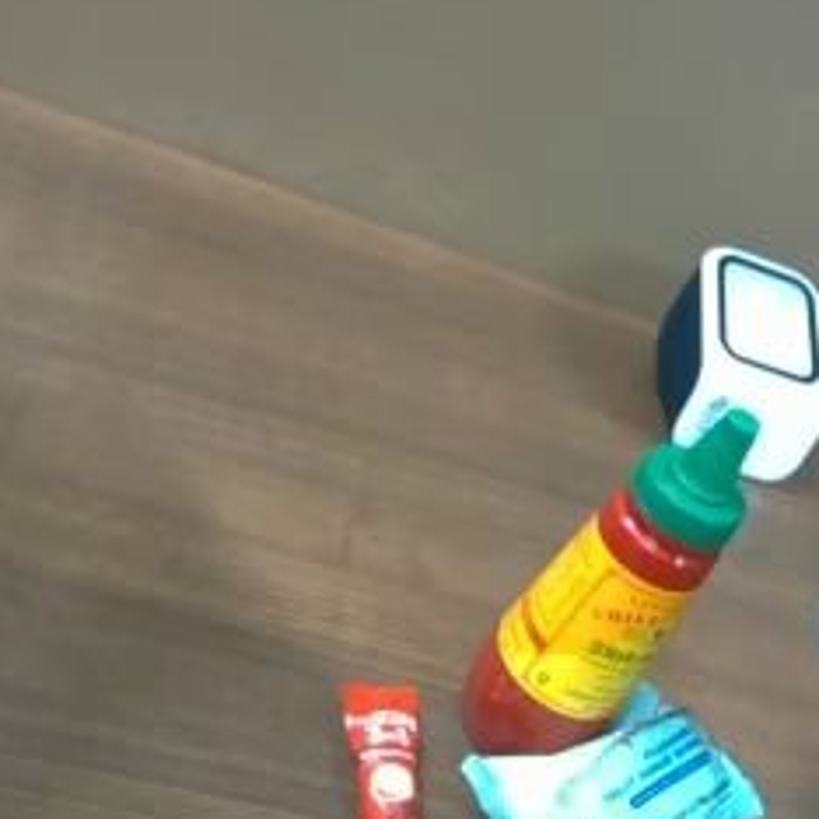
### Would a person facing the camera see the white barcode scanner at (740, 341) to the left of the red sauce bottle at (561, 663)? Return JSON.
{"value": "yes"}

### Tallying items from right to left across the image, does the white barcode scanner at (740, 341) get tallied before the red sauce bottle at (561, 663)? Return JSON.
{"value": "yes"}

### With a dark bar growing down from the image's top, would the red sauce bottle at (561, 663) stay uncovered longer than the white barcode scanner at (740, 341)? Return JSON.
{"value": "yes"}

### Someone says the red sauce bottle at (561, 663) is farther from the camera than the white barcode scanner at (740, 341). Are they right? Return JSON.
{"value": "no"}

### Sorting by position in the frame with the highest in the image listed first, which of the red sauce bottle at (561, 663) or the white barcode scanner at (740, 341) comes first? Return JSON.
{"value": "the white barcode scanner"}

